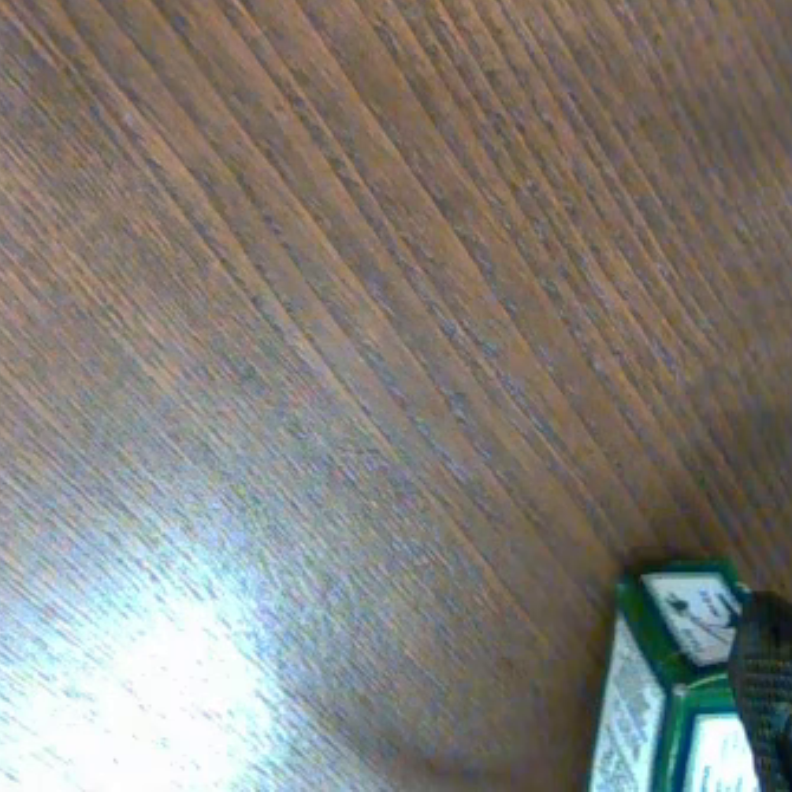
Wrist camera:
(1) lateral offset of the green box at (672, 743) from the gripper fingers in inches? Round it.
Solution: right 2 inches
